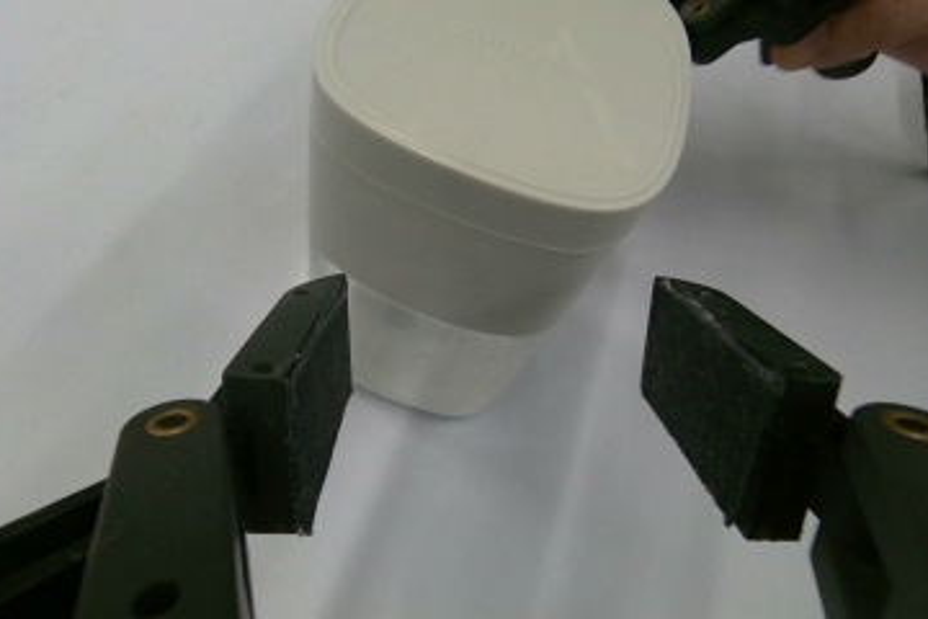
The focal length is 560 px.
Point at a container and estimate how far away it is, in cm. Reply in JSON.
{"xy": [498, 107], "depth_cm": 10.6}
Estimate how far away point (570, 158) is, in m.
0.103
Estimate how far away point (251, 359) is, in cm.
7.6
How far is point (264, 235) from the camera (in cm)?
21.4
